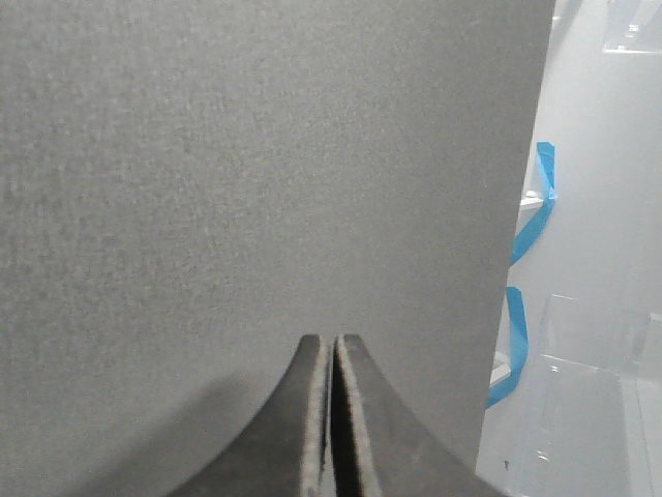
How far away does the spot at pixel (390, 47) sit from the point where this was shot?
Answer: About 19.5cm.
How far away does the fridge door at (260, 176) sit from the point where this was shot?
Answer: About 15.2cm.
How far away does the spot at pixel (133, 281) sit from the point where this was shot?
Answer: About 12.3cm.
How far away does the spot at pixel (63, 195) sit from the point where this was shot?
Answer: About 10.6cm.
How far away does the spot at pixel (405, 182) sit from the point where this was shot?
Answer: About 23.0cm.
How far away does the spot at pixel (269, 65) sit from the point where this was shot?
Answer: About 14.6cm.
